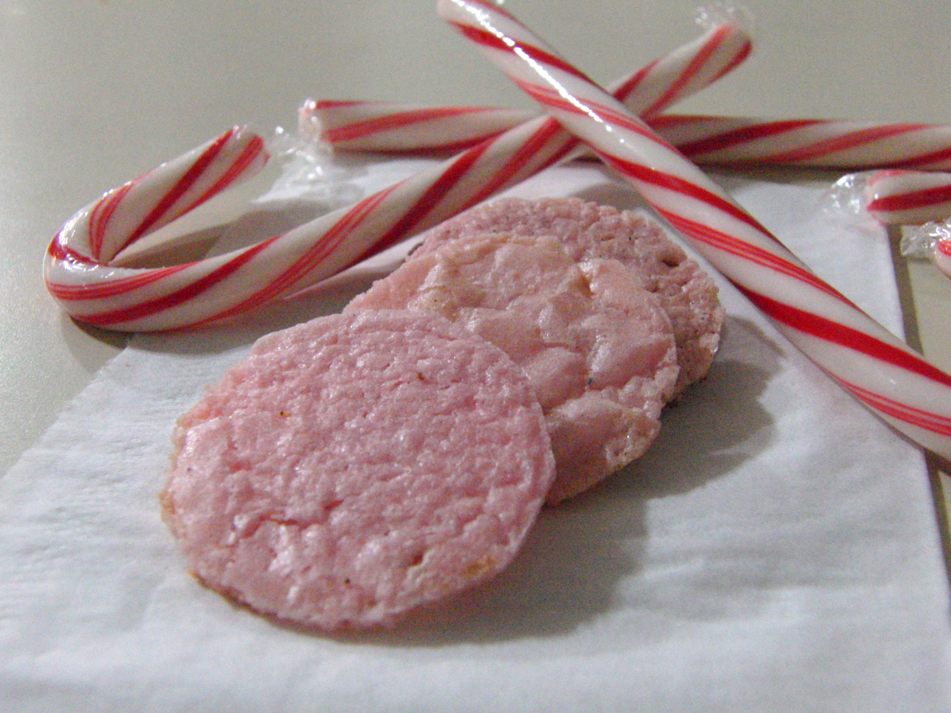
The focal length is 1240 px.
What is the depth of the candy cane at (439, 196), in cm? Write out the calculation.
Opposite edges: (110, 330), (733, 23)
Actual size ~ 12.0 cm
Apparent size = sqrt((733 - 110)**2 + (330 - 23)**2) = 695 px
Depth = focal length * actual size / apparent size = 1240 * 12.0 / 695 = 21.4 cm
